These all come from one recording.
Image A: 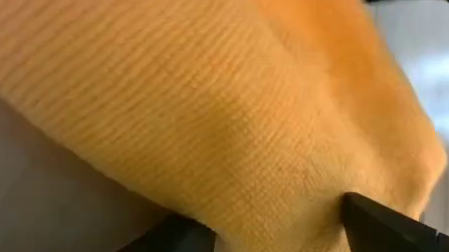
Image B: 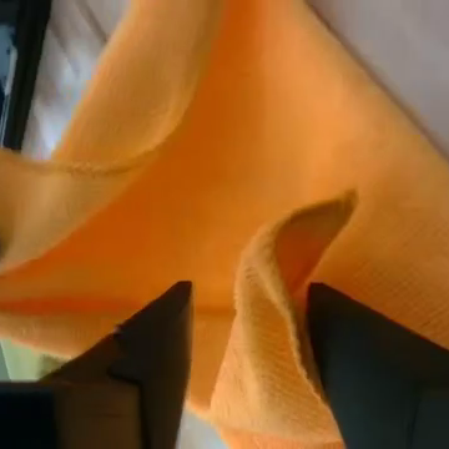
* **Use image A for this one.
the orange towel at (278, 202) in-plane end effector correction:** 0 cm to the left, 1 cm up
